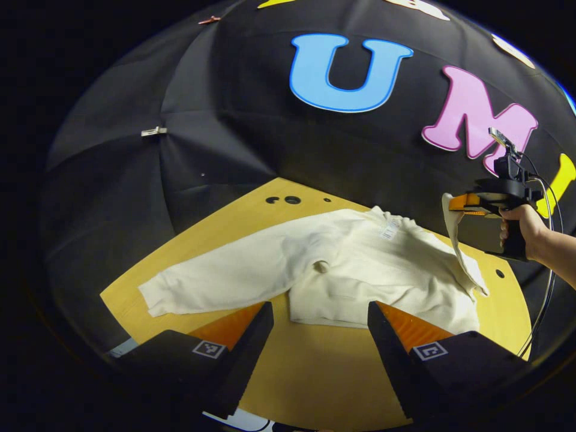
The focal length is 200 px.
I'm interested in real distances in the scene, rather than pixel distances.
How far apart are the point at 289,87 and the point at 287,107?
0.074 meters

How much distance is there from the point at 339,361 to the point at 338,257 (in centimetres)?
25.4

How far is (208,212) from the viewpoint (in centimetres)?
81.0

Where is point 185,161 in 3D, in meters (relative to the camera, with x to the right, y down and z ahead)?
(-0.429, -0.247, 0.682)

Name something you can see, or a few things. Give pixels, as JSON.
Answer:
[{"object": "round yellow wooden bench", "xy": [312, 372]}]

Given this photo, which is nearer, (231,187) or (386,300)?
(386,300)

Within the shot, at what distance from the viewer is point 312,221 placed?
1.806 feet

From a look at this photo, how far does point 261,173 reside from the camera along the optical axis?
2.603 ft

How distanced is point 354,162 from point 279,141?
0.905ft

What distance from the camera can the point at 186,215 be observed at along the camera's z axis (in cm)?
75.7

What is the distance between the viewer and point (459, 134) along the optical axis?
30.5 cm

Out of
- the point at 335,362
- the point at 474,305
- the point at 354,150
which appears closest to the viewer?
the point at 335,362

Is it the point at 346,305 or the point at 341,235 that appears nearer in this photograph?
the point at 346,305

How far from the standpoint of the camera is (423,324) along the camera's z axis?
81 mm

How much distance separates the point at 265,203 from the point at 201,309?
16.52 inches

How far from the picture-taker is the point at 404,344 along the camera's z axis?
6.6cm

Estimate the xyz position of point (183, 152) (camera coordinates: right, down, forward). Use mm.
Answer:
(-435, -286, 663)

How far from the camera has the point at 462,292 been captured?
294mm
